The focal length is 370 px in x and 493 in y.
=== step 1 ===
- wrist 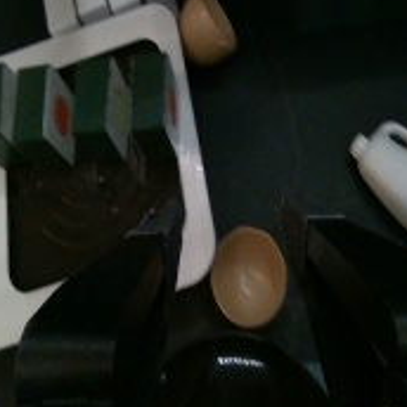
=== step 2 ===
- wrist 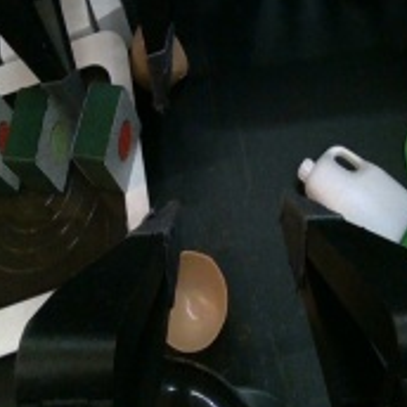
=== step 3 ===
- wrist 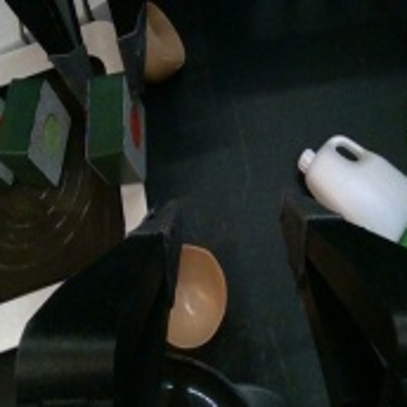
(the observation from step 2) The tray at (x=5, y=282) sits 233 millimeters from the camera.
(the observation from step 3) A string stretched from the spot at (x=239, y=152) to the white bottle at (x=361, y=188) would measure 82 millimeters.
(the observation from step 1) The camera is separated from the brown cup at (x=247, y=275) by 236 millimeters.
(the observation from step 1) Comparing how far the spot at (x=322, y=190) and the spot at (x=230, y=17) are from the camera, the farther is the spot at (x=230, y=17).
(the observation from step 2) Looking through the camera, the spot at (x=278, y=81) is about 283 millimeters away.
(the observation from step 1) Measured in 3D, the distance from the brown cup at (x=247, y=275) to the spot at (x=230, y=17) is 158 millimeters.
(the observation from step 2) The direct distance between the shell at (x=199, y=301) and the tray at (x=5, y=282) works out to 120 millimeters.
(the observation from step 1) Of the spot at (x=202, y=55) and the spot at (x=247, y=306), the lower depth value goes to the spot at (x=247, y=306).
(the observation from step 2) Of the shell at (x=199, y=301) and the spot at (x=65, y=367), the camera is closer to the spot at (x=65, y=367).
